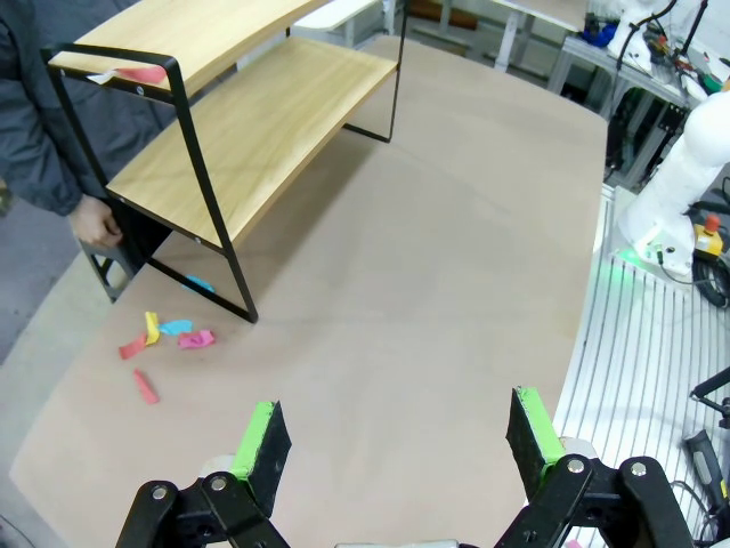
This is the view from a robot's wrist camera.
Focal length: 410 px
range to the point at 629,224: 0.795 m
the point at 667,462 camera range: 0.563 m
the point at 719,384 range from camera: 0.471 m
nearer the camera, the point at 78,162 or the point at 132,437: the point at 132,437
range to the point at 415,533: 0.397 m
